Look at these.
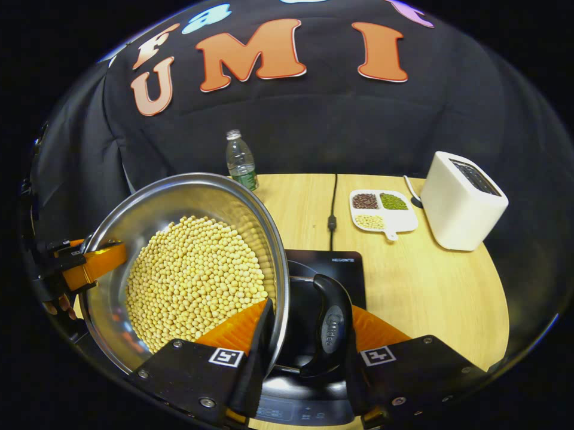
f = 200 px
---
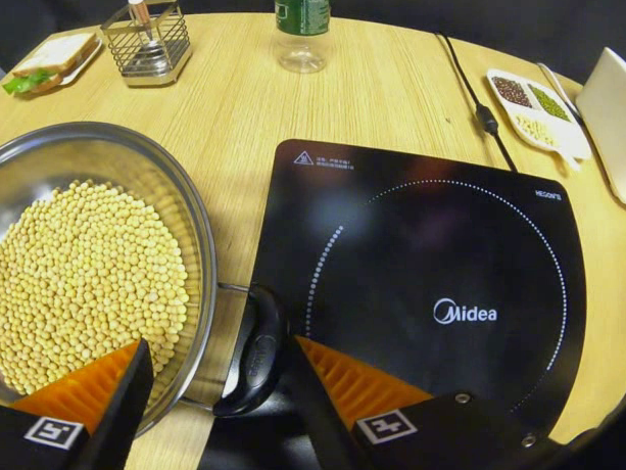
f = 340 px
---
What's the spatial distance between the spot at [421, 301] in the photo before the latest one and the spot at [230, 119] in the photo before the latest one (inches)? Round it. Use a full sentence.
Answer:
Measured in 3D, the distance from the spot at [421, 301] in the photo before the latest one to the spot at [230, 119] in the photo before the latest one is 30 inches.
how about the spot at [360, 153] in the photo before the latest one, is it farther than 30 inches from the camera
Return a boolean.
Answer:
false
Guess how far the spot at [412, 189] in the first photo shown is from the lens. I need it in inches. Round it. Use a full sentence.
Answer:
The distance between the lens and the spot at [412, 189] in the first photo shown is 19 inches.
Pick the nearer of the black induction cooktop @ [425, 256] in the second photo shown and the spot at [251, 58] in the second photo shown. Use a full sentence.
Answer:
Comparing how far the black induction cooktop @ [425, 256] in the second photo shown and the spot at [251, 58] in the second photo shown are from the camera, the nearer is the black induction cooktop @ [425, 256] in the second photo shown.
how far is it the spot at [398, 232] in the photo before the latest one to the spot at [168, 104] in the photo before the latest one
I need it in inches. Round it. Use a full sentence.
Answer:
Between the spot at [398, 232] in the photo before the latest one and the spot at [168, 104] in the photo before the latest one, the distance is 35 inches.
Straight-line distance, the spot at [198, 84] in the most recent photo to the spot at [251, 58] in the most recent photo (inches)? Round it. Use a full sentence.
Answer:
The direct distance between the spot at [198, 84] in the most recent photo and the spot at [251, 58] in the most recent photo works out to 3 inches.
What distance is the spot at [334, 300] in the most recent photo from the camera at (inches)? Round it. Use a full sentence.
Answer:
Measured from the camera, the spot at [334, 300] in the most recent photo is 8 inches away.
